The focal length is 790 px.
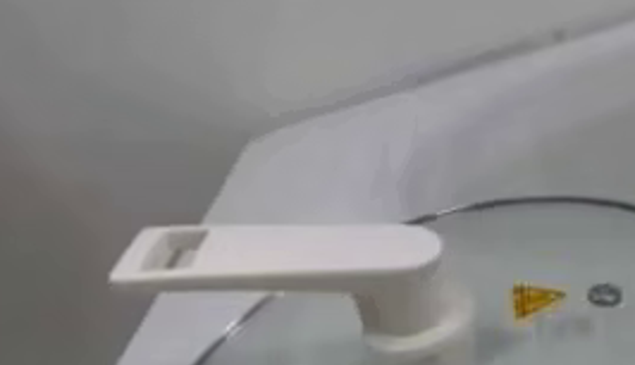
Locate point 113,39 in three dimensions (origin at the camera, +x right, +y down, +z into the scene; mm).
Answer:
(-194, -139, 798)

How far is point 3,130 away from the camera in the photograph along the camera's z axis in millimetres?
858

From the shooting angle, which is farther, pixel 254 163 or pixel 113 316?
pixel 113 316

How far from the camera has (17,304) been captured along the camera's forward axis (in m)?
0.947

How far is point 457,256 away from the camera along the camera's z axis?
1.456 feet

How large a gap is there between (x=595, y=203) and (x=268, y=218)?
256 mm

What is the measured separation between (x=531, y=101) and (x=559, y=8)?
5.89 inches

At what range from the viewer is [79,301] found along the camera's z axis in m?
0.933

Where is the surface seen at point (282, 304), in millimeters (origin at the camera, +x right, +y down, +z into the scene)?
(-19, 72, 471)

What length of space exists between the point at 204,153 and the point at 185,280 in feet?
1.652

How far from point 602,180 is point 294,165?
0.963 feet

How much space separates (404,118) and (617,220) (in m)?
0.299

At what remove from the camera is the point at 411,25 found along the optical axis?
2.439 ft

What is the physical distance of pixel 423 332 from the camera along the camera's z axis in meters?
0.338

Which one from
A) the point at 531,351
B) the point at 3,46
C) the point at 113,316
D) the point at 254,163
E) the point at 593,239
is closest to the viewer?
the point at 531,351

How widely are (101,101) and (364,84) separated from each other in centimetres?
26.7

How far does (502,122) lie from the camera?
0.594 metres

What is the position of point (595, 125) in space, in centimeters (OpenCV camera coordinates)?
(19.5, -4.0, 53.1)

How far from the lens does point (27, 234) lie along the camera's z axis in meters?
0.906

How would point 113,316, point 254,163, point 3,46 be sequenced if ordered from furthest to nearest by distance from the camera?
point 113,316
point 3,46
point 254,163

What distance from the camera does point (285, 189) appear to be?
64.4 centimetres

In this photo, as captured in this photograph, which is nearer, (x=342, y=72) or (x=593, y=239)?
(x=593, y=239)

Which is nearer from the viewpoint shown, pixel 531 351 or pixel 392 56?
pixel 531 351
